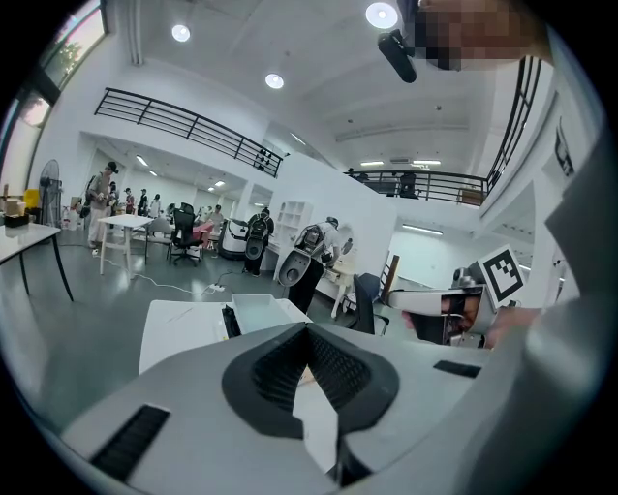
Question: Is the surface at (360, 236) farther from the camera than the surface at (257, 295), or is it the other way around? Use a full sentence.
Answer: Comparing how far the surface at (360, 236) and the surface at (257, 295) are from the camera, the farther is the surface at (360, 236).

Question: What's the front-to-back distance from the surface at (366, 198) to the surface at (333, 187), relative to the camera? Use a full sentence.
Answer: The surface at (333, 187) is farther from the camera than the surface at (366, 198) by 1.5 ft.

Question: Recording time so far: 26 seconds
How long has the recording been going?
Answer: The recording has been going for 26 seconds.

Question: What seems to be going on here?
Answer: People working with hand-held grippers

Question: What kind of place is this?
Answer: A large white indoor workspace with a balcony

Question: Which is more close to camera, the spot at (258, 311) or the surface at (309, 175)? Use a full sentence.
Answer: For the spot at (258, 311) versus the surface at (309, 175), closer to the camera is the spot at (258, 311).

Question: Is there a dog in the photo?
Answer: No, there is no dog in view.

